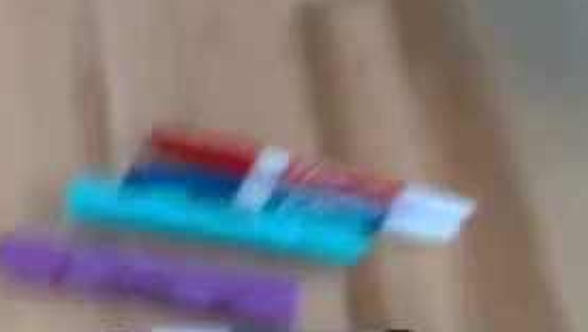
Prompt: Which is nearer to the camera, would you say: the purple marker at <142, 275> or the spot at <95, 80>?
Response: Going with the purple marker at <142, 275>.

Prompt: Estimate the camera's range to the spot at <69, 238>. No need to be exact.
Response: It's roughly 28cm from the lens.

Prompt: Kindly provide the distance between the spot at <58, 110> and the spot at <95, 80>. No need to be exact.
Response: I'd say 2cm.

Prompt: What distance is the spot at <58, 110> from the camera at? No need to be exact.
Response: The depth is 30cm.

Prompt: Taking depth into account, what's the distance between the purple marker at <142, 275> and the spot at <261, 13>? No need to be exact.
Response: That's roughly 14cm.

Prompt: The spot at <490, 232> from the spot at <304, 180>, distance? No need to be exact.
Response: Looks like 8cm.

Prompt: How far does the spot at <11, 322> lie from the point of view of this shot? No need to be exact.
Response: Close to 26cm.

Prompt: the camera and the spot at <304, 180> less than 70cm apart?
Response: Yes.

